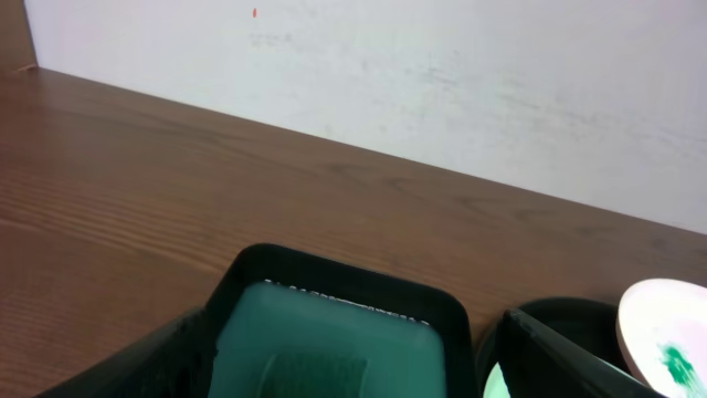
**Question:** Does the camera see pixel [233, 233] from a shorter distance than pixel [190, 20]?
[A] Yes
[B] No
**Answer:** A

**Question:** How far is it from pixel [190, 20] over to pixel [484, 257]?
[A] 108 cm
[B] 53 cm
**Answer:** B

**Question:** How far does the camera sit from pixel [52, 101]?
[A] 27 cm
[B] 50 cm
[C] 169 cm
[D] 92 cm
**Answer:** B

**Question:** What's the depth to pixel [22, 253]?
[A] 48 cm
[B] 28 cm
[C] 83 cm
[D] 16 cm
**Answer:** B

